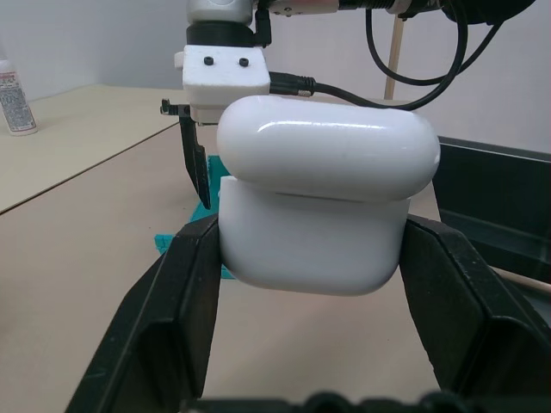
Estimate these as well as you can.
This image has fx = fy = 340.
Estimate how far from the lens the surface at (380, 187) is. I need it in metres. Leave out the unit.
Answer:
0.072
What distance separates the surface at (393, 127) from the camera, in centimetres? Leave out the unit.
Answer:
7.0
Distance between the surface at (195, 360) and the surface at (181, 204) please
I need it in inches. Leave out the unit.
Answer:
9.9
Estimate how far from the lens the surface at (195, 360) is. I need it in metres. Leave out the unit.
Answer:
0.066
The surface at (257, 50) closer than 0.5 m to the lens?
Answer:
Yes.
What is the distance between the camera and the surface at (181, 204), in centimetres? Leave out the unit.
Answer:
30.6
